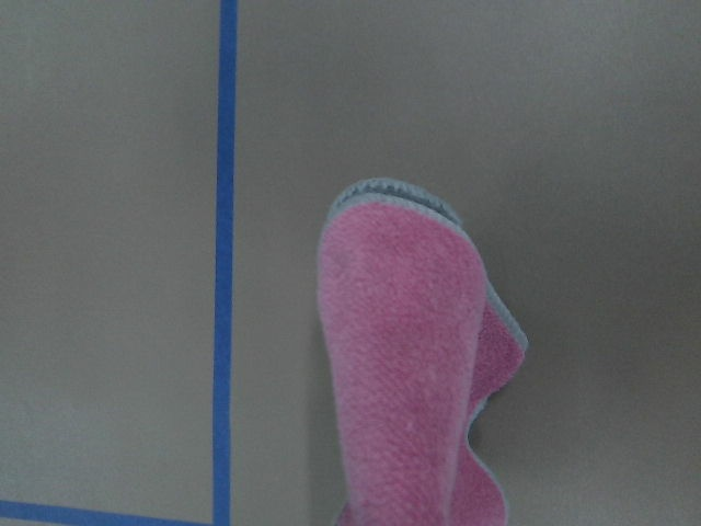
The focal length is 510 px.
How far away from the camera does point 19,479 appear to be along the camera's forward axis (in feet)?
0.963

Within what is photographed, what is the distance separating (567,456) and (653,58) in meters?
0.187

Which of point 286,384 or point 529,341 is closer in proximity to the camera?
point 529,341

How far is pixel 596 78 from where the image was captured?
234 mm

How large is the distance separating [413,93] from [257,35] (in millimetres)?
89

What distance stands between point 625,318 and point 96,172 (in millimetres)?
284

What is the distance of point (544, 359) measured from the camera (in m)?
0.239

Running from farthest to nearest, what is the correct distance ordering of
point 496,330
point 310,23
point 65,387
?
point 65,387 > point 310,23 > point 496,330

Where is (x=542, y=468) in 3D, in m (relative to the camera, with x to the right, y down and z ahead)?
(0.090, 0.098, 0.239)

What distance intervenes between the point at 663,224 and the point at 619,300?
4.0cm

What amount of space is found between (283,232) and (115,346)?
0.116 metres

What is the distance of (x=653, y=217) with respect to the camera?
9.05 inches

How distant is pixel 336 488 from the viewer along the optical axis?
0.258 metres

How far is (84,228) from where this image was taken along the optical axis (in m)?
0.285

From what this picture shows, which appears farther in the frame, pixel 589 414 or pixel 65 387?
pixel 65 387

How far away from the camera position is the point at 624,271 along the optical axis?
232 millimetres

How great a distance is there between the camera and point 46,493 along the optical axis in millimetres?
290

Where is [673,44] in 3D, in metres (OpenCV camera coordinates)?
(0.145, -0.098, 0.228)

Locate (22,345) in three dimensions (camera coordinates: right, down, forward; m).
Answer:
(-0.191, 0.049, 0.293)

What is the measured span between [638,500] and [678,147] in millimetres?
162

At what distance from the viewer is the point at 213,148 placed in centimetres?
27.1

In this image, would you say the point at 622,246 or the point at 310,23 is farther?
the point at 310,23

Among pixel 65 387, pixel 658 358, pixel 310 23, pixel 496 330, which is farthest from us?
pixel 65 387
